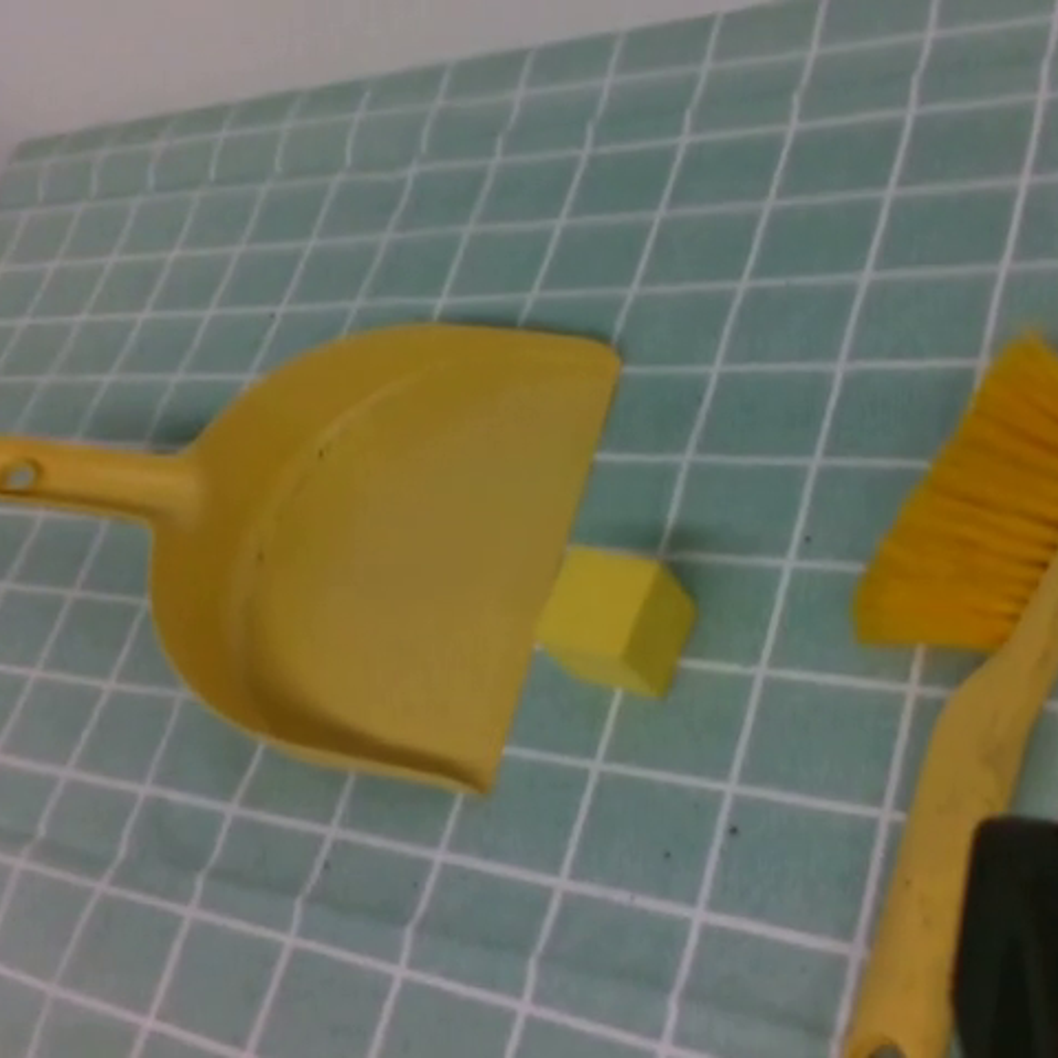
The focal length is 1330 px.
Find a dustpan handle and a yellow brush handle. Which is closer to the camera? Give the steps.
Dustpan handle: at (38, 472), depth ≈ 53.3 cm
Yellow brush handle: at (988, 717), depth ≈ 37.2 cm
Compare the depths: 37.2 < 53.3
Closer: yellow brush handle
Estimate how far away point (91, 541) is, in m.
0.589
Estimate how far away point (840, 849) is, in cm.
39.0
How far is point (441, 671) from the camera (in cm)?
48.3
